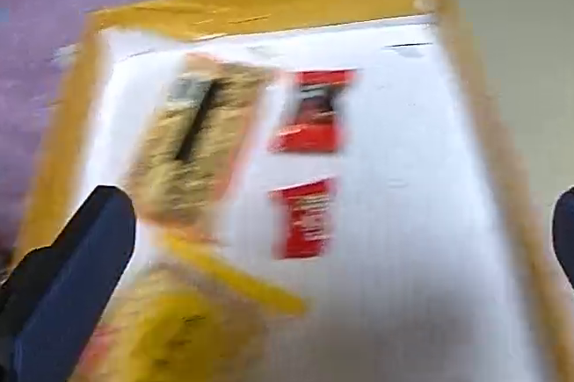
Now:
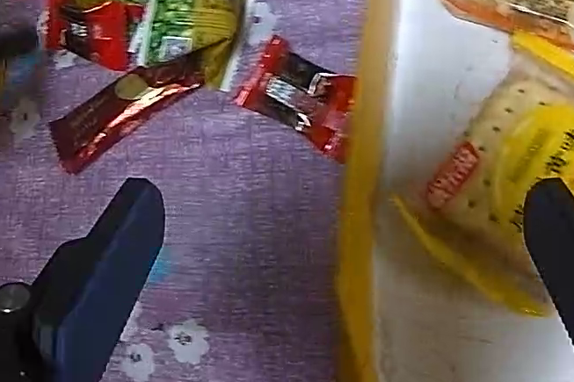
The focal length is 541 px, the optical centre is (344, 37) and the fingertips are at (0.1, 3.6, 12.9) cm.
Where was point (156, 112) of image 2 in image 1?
out of view
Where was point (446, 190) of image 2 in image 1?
[88, 364]
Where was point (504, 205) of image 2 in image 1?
[131, 378]
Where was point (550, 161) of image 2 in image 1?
[168, 343]
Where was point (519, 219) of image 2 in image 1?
out of view
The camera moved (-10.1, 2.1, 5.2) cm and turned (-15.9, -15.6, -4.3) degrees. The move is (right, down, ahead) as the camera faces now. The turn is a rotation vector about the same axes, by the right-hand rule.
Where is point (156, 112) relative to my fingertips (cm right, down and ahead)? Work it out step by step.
Same point in image 1: out of view, so can't triangulate
Depth ≈ 25.5 cm
Right of the camera ≈ -9.3 cm
Down from the camera ≈ 3.7 cm
Offset = (right, down, depth) − fingertips = (-9.3, 3.7, 25.5) − (0.1, 3.6, 12.9) = (-9.4, 0.1, 12.6) cm
Between the fingers? no
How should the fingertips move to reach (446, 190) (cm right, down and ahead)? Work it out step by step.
Same point in image 1: (88, 364)
Lens distortion: too large to triangulate
Depth ≈ 19.2 cm
Right of the camera ≈ 3.8 cm
Down from the camera ≈ 5.7 cm
Offset = (right, down, depth) − fingertips = (3.8, 5.7, 19.2) − (0.1, 3.6, 12.9) = (3.7, 2.1, 6.3) cm
Between the fingers? no
